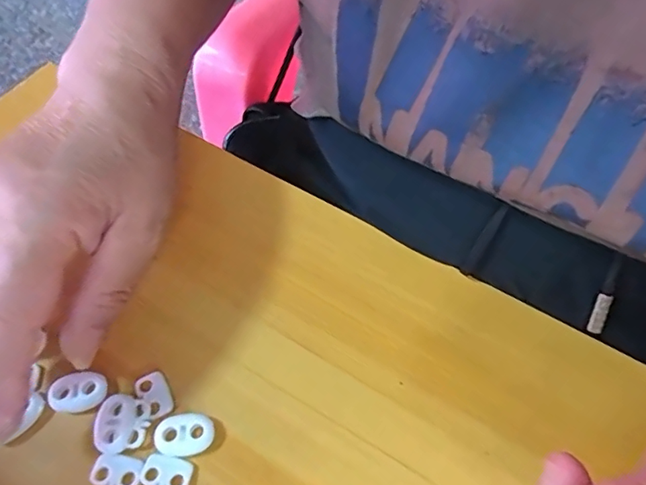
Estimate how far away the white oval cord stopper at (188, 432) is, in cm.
19.8
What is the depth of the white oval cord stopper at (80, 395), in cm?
20.5
